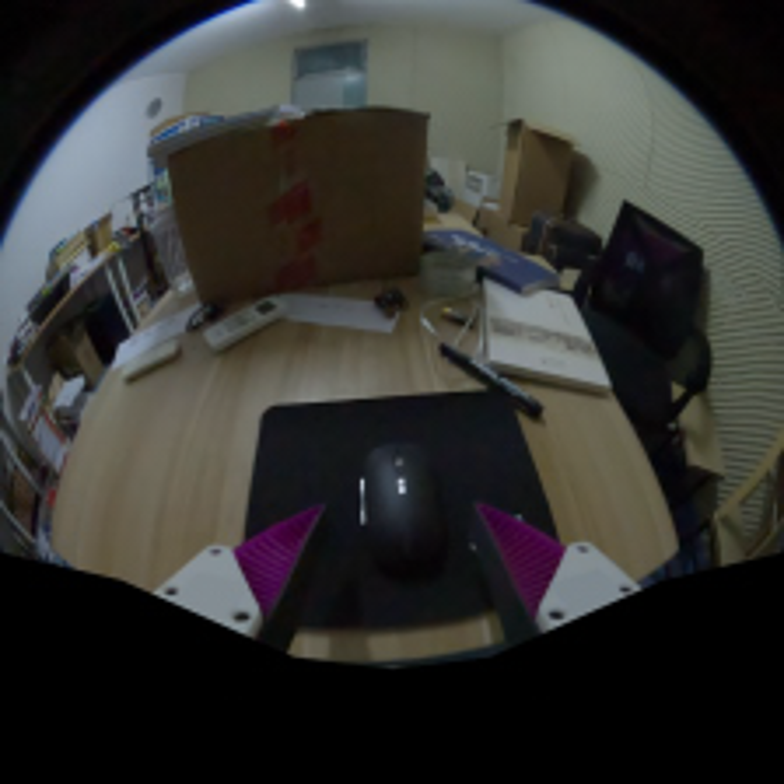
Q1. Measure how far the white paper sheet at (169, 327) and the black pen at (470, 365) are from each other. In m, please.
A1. Best guess: 0.510 m.

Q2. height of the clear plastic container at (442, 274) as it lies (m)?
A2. I'd say 0.052 m.

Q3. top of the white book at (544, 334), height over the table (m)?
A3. It reaches 0.021 m.

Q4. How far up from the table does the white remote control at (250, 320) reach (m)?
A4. I'd say 0.020 m.

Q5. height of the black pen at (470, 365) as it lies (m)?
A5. Its top is 0.018 m up.

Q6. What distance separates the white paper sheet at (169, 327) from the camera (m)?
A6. The depth is 0.437 m.

